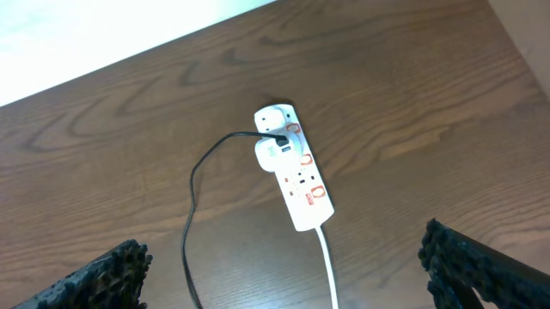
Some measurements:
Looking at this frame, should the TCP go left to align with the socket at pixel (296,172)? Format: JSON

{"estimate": false}

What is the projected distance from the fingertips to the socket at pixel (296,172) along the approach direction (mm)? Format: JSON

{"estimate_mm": 315}

